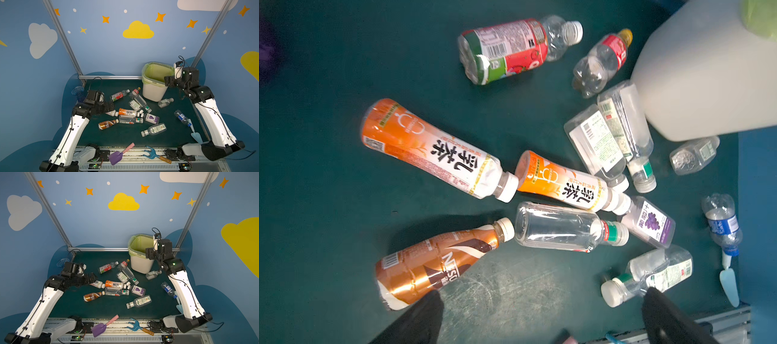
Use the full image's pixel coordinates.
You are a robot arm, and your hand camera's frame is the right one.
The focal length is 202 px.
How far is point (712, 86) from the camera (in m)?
0.311
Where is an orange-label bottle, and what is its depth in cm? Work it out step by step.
Position in the image: (430, 152)
Opposite edges: (430, 173), (449, 134)
Size in pixels = √((449 − 430)² + (173 − 134)²) = 43 px
Real size ≈ 5.1 cm
Depth = focal length × real size / size in pixels = 202 × 5.1 / 43 = 24.0 cm
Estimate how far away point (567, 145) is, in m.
0.377
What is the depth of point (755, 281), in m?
0.583
